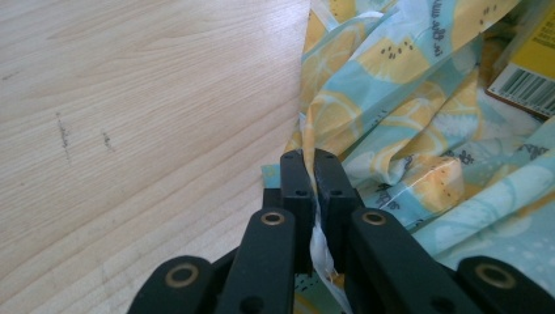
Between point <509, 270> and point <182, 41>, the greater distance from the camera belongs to point <182, 41>.
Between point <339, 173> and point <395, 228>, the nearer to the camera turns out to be point <395, 228>.
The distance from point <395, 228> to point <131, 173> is 131 mm.
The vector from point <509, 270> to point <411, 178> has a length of 56 mm.
